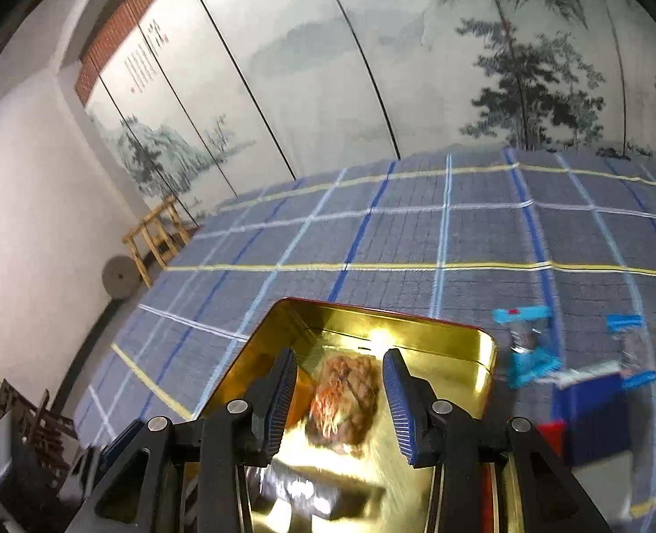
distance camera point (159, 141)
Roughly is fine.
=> 131 centimeters.
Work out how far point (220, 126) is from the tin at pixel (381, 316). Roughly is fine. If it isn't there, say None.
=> 133 centimeters.
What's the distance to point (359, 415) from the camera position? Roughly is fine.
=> 16 centimeters.
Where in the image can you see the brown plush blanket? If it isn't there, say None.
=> None
